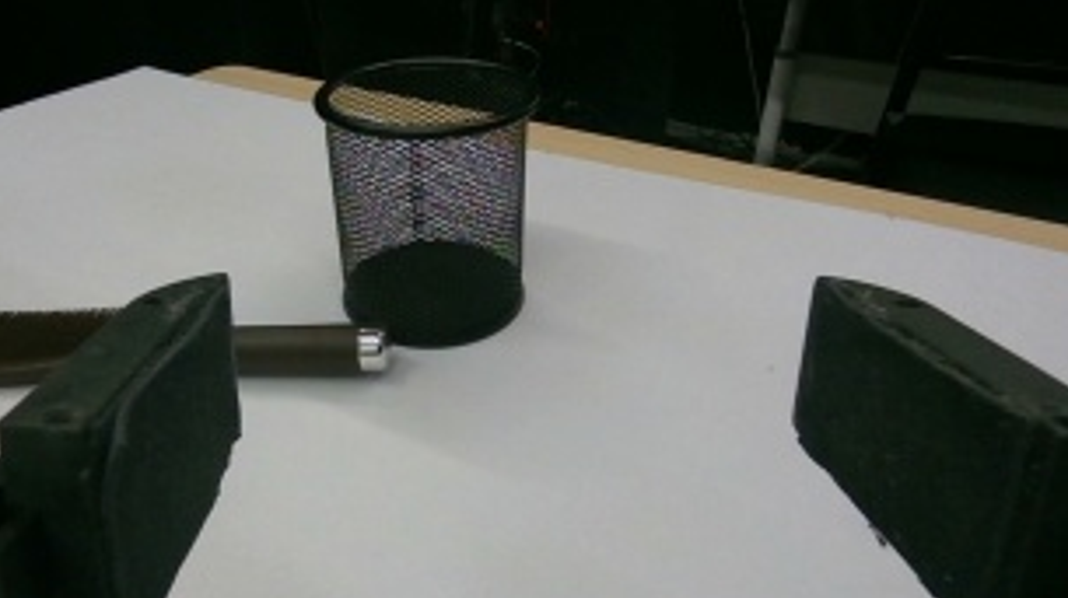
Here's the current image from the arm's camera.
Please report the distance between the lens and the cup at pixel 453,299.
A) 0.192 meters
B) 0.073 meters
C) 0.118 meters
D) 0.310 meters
D
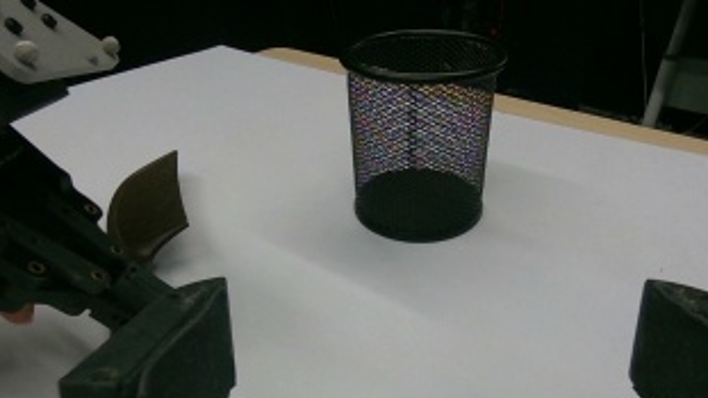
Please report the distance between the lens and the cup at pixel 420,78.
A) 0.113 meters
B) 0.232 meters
B
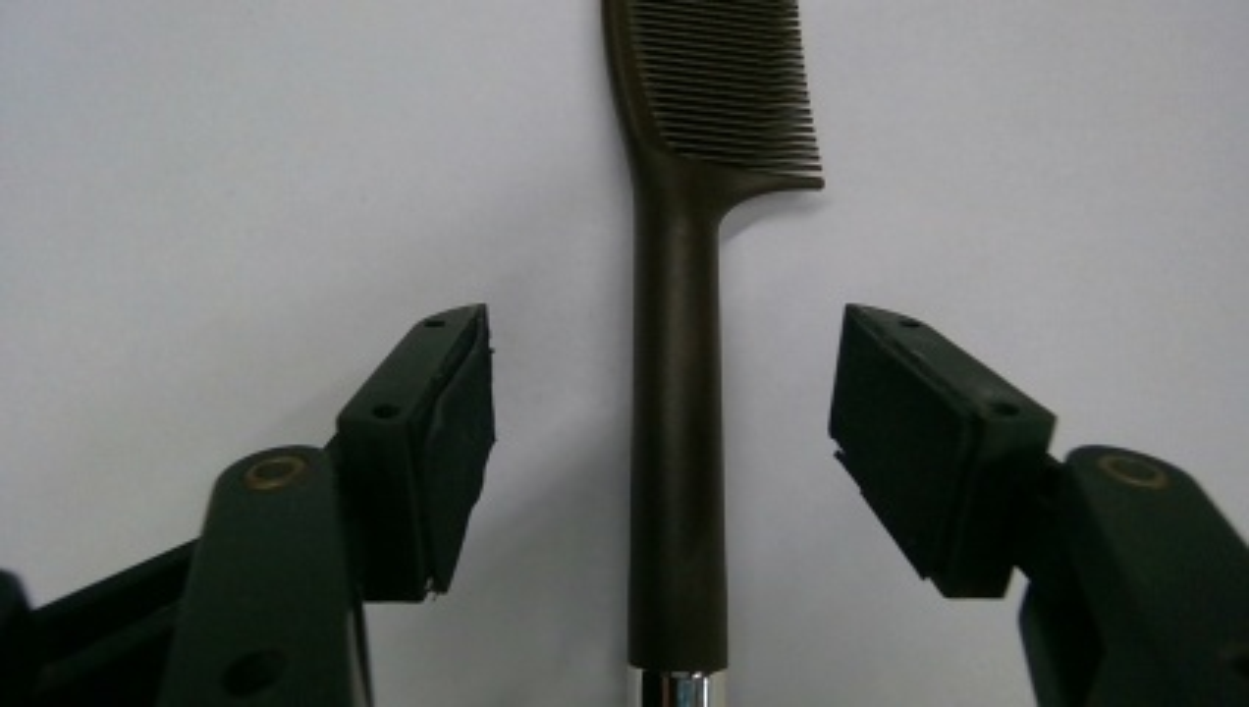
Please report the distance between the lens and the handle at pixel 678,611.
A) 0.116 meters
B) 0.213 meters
A
